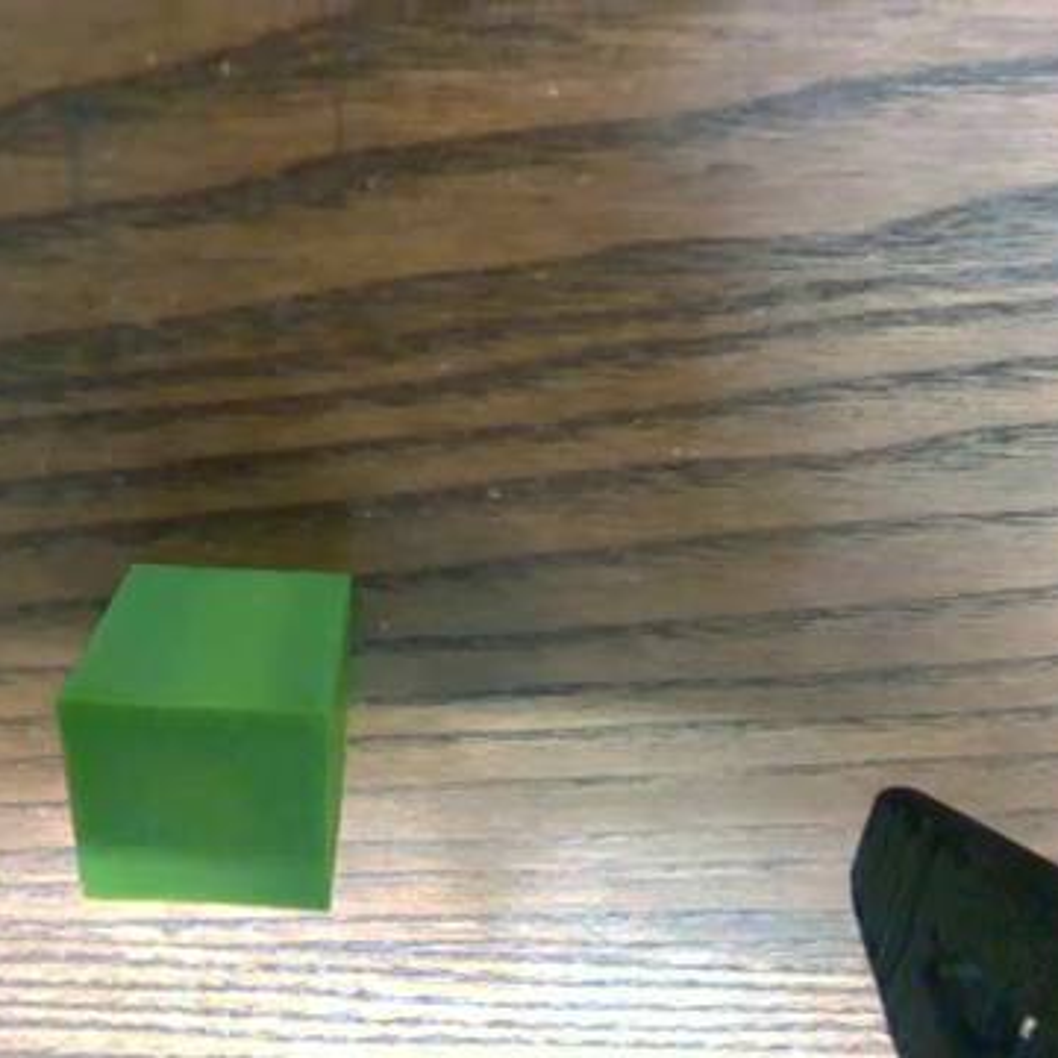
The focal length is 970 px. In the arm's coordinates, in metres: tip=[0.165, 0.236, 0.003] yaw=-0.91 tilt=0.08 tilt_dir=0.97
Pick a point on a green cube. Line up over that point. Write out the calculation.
Green cube: at (207, 733)
Going straight down, the gripper lands at: (399, 714)
Error right in the picture ≈ -0.017 m
Error up in the picture ≈ 0.016 m
Picture right, in the arm's axes = (cos(yaw), sin(yaw)) = (cos(-0.91), sin(-0.91)) = (0.614, -0.790)
Picture up, in the arm's axes = (-sin(yaw), cos(yaw)) = (0.790, 0.614)
Move = error right * picture right + error up * picture up = -0.017 * (0.614, -0.790) + 0.016 * (0.790, 0.614) = (0.002, 0.023) m
Target = tip + move = (0.165, 0.236) + (0.002, 0.023) = (0.167, 0.259) m
Distance to move = sqrt(0.002^2 + 0.023^2) = 0.023 m
Lined up already (within 0.02 m)? 0.023 >= 0.02, so no
